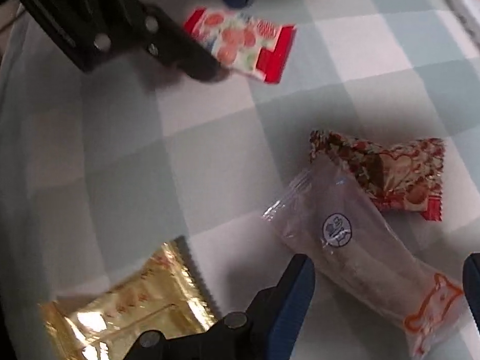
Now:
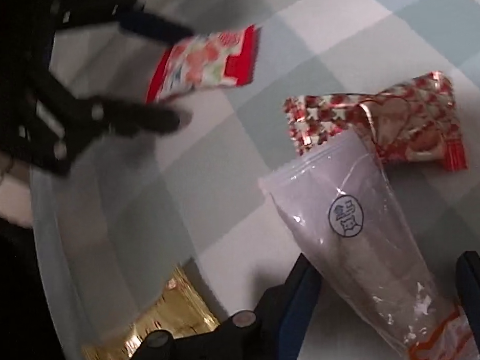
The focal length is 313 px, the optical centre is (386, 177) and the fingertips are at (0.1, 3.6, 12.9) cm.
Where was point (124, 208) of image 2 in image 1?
[112, 161]
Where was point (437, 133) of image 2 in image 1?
[425, 189]
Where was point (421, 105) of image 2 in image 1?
[420, 164]
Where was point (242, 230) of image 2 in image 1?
[238, 225]
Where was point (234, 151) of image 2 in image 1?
[247, 144]
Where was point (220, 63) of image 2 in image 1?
[254, 52]
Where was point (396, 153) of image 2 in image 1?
[396, 201]
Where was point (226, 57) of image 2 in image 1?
[260, 48]
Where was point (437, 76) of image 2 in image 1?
[436, 142]
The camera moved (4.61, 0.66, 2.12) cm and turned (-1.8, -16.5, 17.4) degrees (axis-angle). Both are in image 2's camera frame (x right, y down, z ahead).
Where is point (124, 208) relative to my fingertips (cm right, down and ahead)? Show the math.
Match in image 1: (112, 161)
Lens distortion: too large to triangulate
Depth ≈ 12.9 cm
Right of the camera ≈ -14.7 cm
Down from the camera ≈ 1.7 cm
Offset = (right, down, depth) − fingertips = (-14.7, 1.7, 12.9) − (0.1, 3.6, 12.9) = (-14.8, -1.9, 0.0) cm
Between the fingers? no
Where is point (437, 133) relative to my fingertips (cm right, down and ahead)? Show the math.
Match in image 1: (425, 189)
Lens distortion: small
Without the rotation = (425, 189) rotated by (1.8, 16.5, -17.4) degrees = (522, 152)
Disparity in x = 522 − 437 = 85 px
Pixels from centre = 522 − 386 = 136 px
Depth = (focal length × move right − pixels from centre × move ahead) ÷ disparity = (313 × 4.61 − 136 × 2.12) ÷ 85 = (1442.93 − 288.32) ÷ 85 = 1154.61 ÷ 85 = 13.6 cm
Right of the camera = (x − centre x) × depth ÷ focal length = (437 − 386) × 13.6 ÷ 313 = 2.2 cm
Down from the camera = (y − centre y) × depth ÷ focal length = (133 − 177) × 13.6 ÷ 313 = -1.9 cm
Offset = (right, down, depth) − fingertips = (2.2, -1.9, 13.6) − (0.1, 3.6, 12.9) = (2.1, -5.5, 0.7) cm
Between the fingers? no
